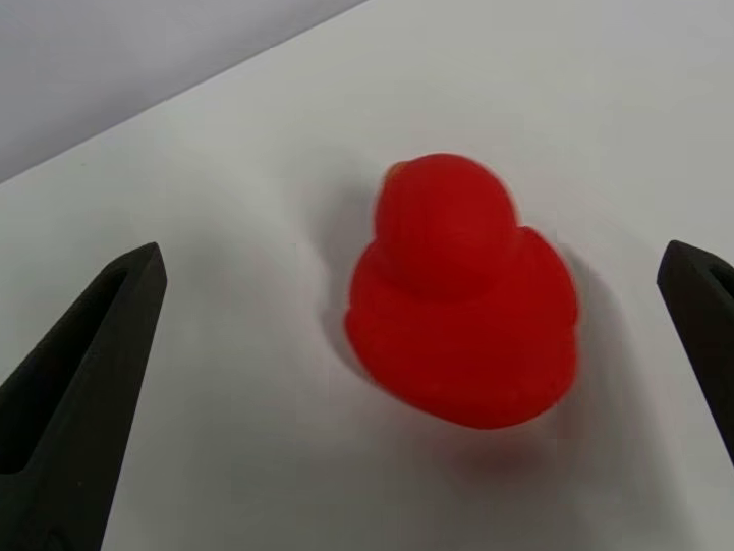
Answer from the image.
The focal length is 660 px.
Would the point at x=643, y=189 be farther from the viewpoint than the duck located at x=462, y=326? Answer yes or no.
Yes
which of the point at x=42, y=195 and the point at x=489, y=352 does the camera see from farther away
The point at x=42, y=195 is the more distant one.
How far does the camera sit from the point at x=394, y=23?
Roughly 208 mm from the viewpoint.
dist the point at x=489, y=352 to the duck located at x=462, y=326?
Looks like 7 mm.
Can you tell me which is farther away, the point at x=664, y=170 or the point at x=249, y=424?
The point at x=664, y=170 is farther.
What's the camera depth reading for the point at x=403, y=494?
It's 134 mm away.
